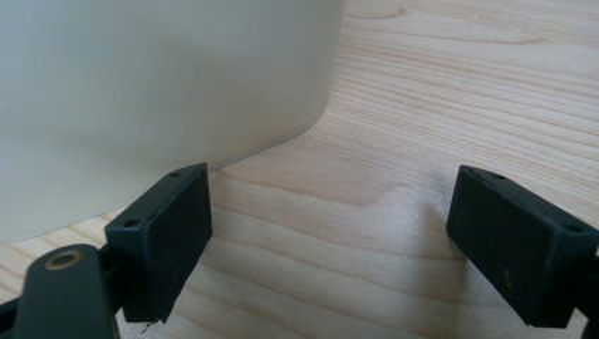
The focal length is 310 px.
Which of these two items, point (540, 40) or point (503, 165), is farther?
point (540, 40)

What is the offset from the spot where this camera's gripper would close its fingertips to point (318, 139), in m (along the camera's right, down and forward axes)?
(-0.002, -0.018, 0.002)

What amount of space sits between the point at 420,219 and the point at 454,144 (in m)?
0.03

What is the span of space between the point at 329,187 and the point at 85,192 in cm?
7.6

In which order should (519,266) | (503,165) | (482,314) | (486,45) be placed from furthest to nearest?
(486,45)
(503,165)
(482,314)
(519,266)

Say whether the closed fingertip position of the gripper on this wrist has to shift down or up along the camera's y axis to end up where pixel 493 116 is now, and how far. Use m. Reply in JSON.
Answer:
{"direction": "up", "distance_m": 0.027}

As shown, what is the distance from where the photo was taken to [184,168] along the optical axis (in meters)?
0.09

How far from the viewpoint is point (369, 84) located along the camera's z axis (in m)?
0.13

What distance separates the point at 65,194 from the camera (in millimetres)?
89

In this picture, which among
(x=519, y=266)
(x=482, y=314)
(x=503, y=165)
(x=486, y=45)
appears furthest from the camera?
(x=486, y=45)

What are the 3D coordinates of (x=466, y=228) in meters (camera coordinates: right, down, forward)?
(0.044, 0.015, 0.080)

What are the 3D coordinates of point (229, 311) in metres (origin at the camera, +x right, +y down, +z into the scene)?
(-0.020, 0.040, 0.087)

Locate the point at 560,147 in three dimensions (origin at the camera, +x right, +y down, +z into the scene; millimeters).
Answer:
(96, -8, 112)

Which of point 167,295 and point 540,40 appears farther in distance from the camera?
point 540,40

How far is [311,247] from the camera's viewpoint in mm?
95

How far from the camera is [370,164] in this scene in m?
0.11

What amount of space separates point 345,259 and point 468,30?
4.87 inches

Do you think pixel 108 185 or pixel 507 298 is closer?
pixel 507 298

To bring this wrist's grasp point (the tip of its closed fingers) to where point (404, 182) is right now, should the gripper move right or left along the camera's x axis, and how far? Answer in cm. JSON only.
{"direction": "right", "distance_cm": 2.8}

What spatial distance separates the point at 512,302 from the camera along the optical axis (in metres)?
0.07

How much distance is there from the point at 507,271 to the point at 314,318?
0.163 feet

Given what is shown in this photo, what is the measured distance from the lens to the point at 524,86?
12.6 cm

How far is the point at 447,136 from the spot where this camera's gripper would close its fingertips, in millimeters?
51

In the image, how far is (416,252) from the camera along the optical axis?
94 mm

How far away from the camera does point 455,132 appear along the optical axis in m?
0.12

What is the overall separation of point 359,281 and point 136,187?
0.07 metres
